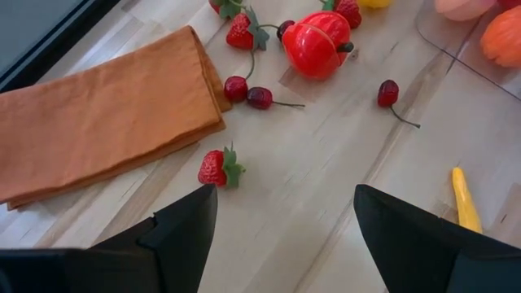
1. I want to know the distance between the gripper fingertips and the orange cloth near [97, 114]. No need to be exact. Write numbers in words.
two hundred forty-one millimetres
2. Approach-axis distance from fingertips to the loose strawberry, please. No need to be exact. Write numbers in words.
one hundred one millimetres
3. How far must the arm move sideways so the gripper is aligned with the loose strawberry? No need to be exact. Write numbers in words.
left: forty-eight millimetres
